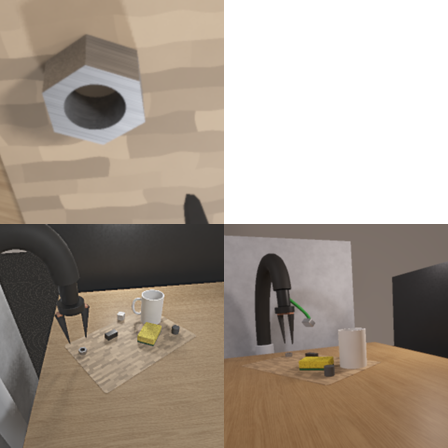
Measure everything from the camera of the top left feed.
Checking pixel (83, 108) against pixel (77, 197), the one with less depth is pixel (83, 108).
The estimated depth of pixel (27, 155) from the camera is 18 centimetres.
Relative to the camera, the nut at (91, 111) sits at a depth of 15 centimetres.
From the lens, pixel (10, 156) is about 18 centimetres away.
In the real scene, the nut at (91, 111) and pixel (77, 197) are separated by 5 centimetres, point to point.
